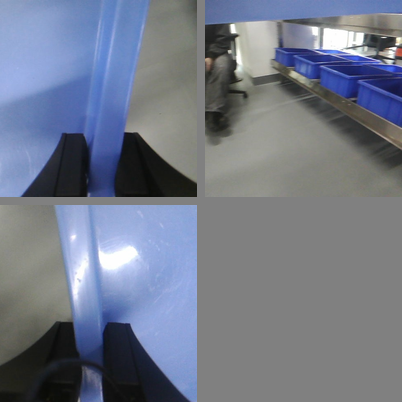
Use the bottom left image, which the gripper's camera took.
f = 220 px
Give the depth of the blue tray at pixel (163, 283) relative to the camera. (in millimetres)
142 mm

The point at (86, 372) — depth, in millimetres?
107 mm

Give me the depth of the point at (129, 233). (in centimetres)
12.6 cm

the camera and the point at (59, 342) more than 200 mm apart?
No

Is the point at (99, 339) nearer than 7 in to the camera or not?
Yes

